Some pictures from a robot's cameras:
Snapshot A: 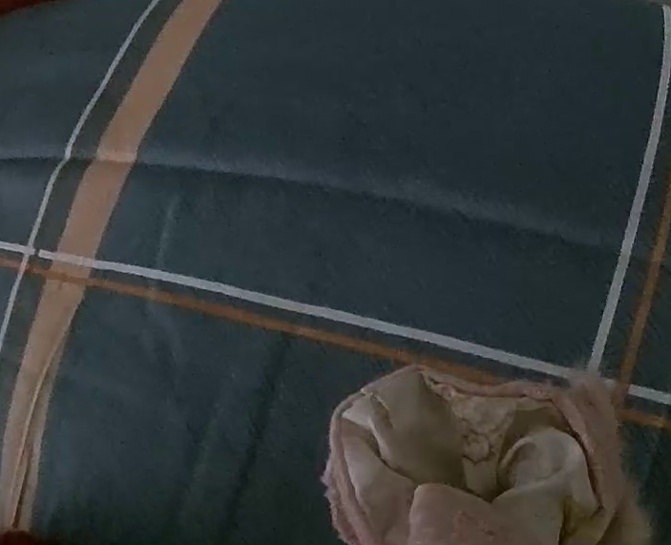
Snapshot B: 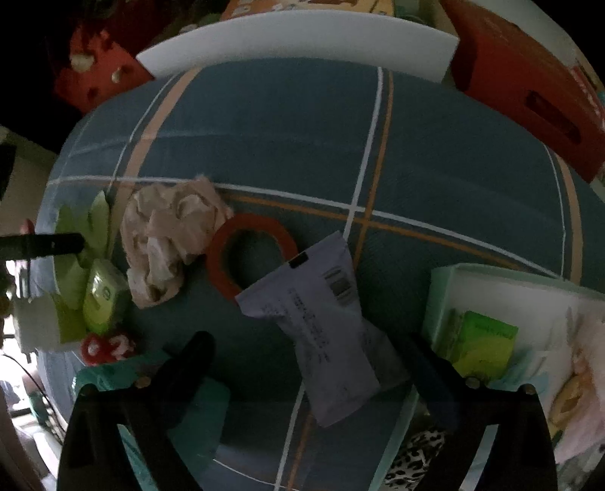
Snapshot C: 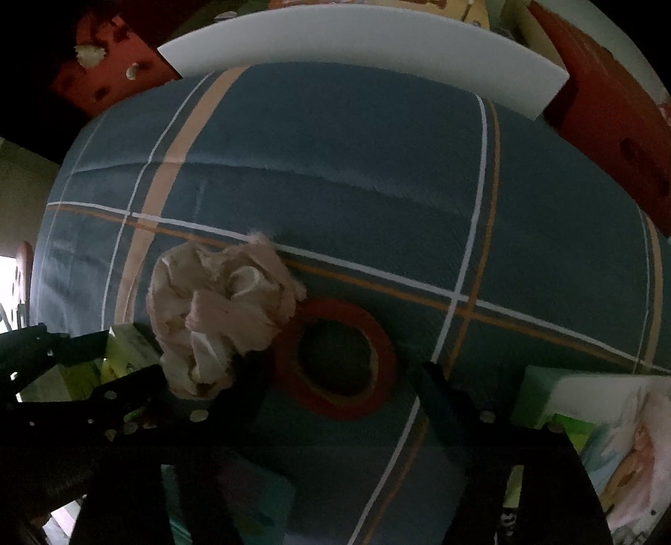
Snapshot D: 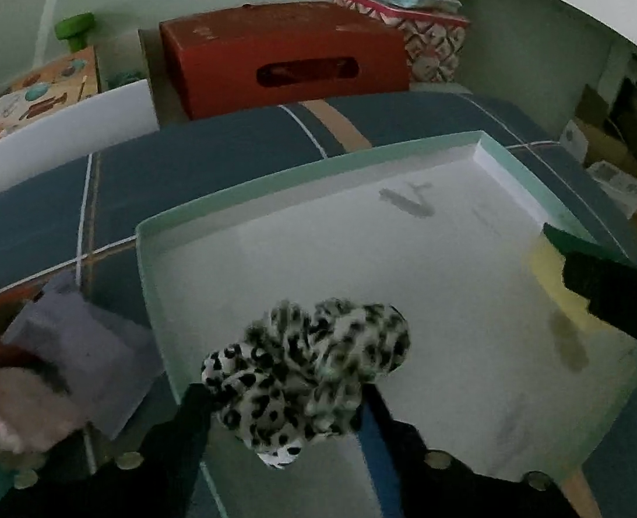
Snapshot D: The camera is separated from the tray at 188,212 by 0.202 meters.
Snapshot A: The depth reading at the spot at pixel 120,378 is 0.206 meters.
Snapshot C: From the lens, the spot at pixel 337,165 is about 0.128 meters away.
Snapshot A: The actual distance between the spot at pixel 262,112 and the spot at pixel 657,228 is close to 0.147 meters.
